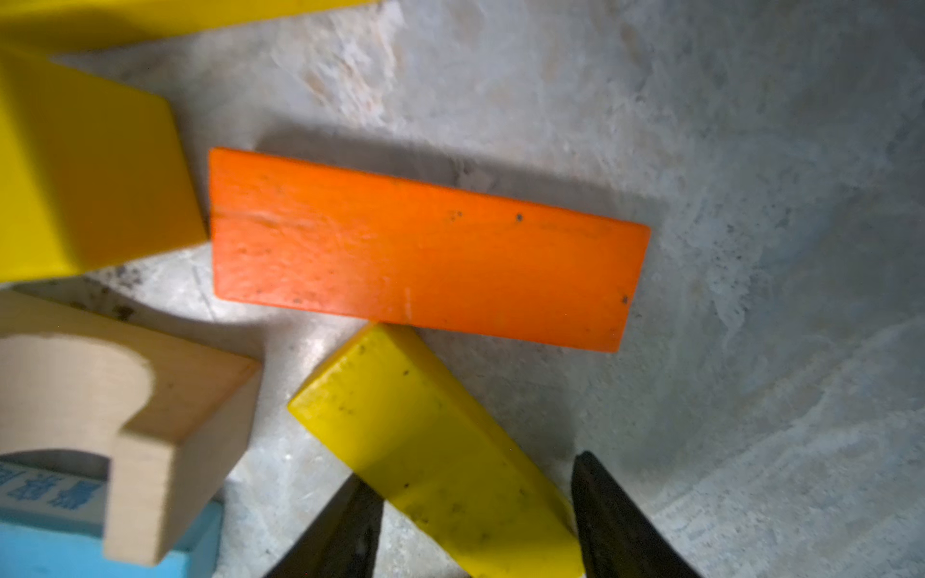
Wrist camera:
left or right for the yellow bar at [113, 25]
Left.
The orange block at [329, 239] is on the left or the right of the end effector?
Left.
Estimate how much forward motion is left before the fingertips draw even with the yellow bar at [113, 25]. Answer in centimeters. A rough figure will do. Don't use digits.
One centimetre.
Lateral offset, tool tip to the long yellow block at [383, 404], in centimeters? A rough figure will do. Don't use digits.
Left two centimetres.
